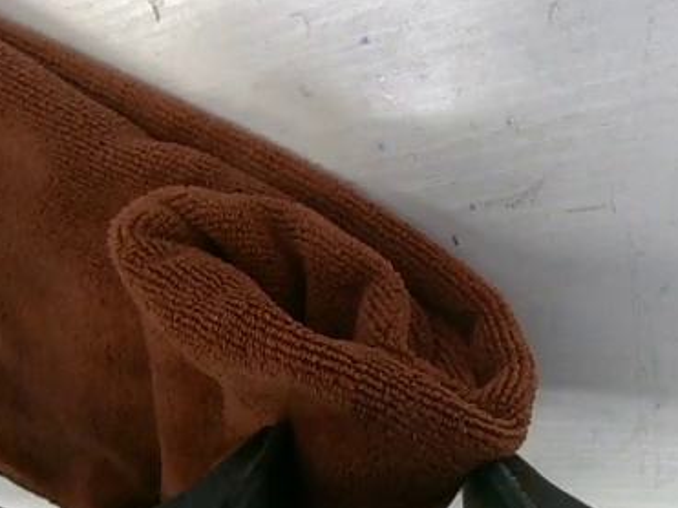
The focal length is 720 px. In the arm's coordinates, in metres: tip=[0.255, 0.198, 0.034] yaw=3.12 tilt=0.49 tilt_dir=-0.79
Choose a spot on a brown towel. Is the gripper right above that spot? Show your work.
Brown towel: pixel (61, 276)
Where the gripper would land: (375, 443)
Gap right in the picture: about -0.083 m
Gap up in the picture: about 0.020 m
Picture right, in the arm's axes = (cos(yaw), sin(yaw)) = (cos(3.12), sin(3.12)) = (-1.000, 0.022)
Picture up, in the arm's axes = (-sin(yaw), cos(yaw)) = (-0.022, -1.000)
Move = gap right * picture right + gap up * picture up = -0.083 * (-1.000, 0.022) + 0.020 * (-0.022, -1.000) = (0.083, -0.022) m
Target = tip + move = (0.255, 0.198) + (0.083, -0.022) = (0.338, 0.176) m
Length of the move = sqrt(0.083^2 + (-0.022)^2) = 0.086 m
Lined up (within 0.02 m)? 0.086 >= 0.02, so no
